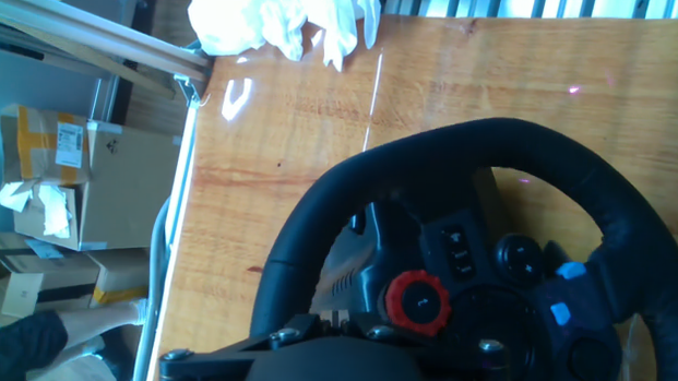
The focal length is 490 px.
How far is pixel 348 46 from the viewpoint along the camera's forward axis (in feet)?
1.649

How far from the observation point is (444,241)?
297mm

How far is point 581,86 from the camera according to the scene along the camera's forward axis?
1.352 ft

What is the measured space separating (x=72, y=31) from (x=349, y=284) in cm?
36.5

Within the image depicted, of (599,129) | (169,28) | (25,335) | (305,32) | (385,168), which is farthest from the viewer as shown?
(169,28)

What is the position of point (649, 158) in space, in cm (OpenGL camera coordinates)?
(24.2, 2.5, -38.6)

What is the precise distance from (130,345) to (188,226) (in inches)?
64.00

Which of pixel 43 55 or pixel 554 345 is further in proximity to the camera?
pixel 43 55

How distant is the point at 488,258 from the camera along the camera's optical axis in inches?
11.68

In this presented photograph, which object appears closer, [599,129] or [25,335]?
[599,129]

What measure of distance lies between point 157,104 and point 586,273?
74.13 inches

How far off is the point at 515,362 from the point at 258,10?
0.428 metres

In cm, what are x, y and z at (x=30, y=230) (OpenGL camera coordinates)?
(-97.6, -12.7, -157.3)

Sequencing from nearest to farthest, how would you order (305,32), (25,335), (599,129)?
(599,129)
(305,32)
(25,335)

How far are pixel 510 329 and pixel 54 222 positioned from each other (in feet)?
5.111

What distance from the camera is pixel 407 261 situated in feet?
1.111

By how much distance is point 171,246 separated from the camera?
652 millimetres

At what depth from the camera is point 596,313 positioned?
0.296 metres

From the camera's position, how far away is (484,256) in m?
0.296

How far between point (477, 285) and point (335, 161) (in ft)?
0.878

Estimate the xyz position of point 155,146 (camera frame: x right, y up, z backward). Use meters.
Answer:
(-0.625, 0.149, -1.688)

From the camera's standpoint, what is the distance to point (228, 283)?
1.958 ft

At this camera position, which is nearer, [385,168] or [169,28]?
[385,168]
